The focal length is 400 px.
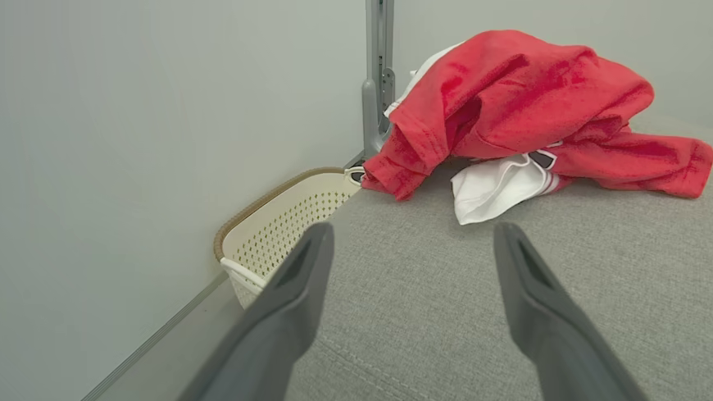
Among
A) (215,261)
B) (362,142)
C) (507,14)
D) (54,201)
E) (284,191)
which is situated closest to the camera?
(54,201)

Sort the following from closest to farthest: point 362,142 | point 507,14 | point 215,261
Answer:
point 215,261 < point 507,14 < point 362,142

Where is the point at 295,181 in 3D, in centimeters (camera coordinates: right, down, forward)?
(-10.9, -3.4, 75.0)

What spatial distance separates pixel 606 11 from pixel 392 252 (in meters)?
0.696

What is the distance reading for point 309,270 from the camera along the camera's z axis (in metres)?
0.087

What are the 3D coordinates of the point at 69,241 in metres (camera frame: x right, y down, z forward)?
(-0.306, 0.044, 0.452)

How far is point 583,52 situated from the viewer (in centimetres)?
30.5

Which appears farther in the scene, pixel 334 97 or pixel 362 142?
pixel 362 142

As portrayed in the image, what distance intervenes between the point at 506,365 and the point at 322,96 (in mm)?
657

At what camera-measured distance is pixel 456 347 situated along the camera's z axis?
23.2cm

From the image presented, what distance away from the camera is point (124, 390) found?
0.552 meters

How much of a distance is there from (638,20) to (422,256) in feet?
2.275

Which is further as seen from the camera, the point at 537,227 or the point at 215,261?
the point at 215,261

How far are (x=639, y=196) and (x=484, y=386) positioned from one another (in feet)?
0.724

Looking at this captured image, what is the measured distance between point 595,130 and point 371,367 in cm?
23.7

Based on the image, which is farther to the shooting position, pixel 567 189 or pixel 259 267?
pixel 259 267

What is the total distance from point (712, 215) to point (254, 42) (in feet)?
1.926

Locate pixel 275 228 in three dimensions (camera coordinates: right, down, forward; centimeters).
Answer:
(-13.6, 4.8, 70.5)

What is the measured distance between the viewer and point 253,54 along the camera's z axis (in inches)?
23.96

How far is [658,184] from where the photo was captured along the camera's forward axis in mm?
306

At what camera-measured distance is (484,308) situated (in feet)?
0.805

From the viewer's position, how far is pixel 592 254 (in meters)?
0.264

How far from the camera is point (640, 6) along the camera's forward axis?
25.63 inches
